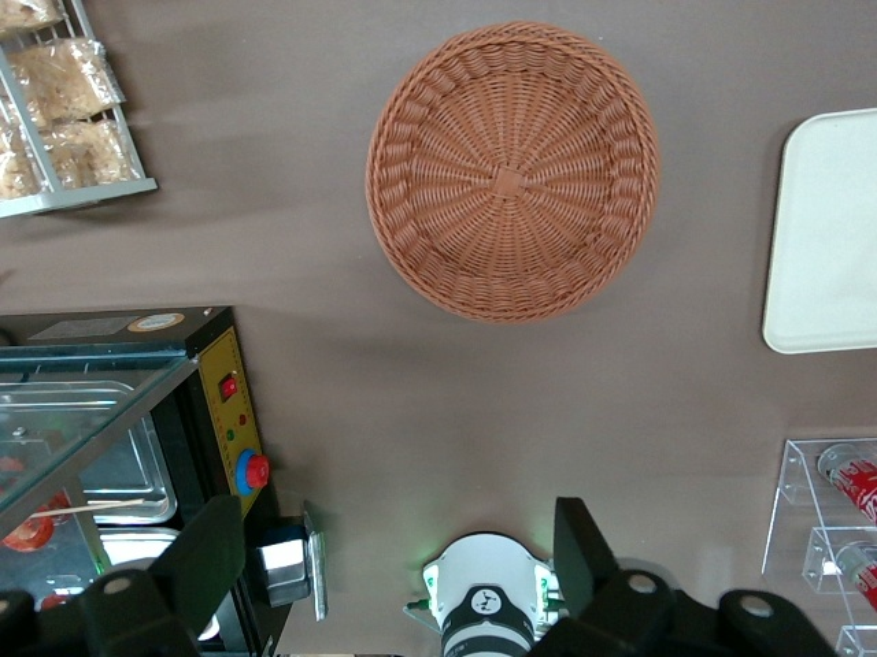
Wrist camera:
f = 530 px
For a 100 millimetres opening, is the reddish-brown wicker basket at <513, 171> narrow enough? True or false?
false
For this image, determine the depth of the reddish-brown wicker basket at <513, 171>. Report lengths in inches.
Somewhere near 22.4 inches.
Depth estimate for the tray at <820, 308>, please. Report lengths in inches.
Looks like 24.1 inches.
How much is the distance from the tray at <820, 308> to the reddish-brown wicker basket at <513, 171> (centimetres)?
Roughly 39.3 centimetres in a straight line.
